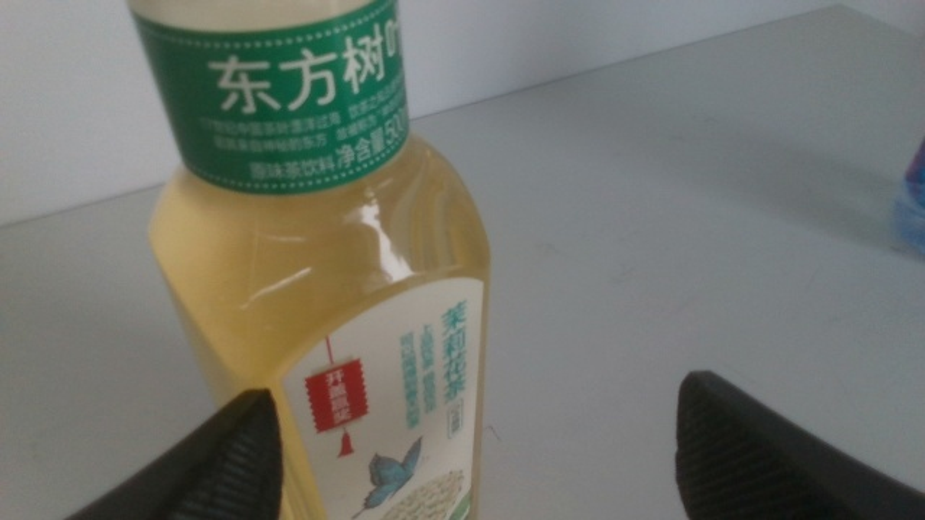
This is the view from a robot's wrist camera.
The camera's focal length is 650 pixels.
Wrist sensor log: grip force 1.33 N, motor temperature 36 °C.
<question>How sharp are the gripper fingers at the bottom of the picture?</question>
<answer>The dark gripper fingers look blurry and out of focus.</answer>
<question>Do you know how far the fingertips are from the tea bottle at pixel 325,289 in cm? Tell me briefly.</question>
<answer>The separation between the fingertips and the tea bottle at pixel 325,289 measures 4.2 cm.</answer>
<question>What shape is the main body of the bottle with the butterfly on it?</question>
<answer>It is a boxy, squarish column with rounded shoulders.</answer>
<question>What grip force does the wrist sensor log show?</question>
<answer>1.33 N</answer>
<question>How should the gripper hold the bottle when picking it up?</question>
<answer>Firmly around its sides, kept upright, without crushing it</answer>
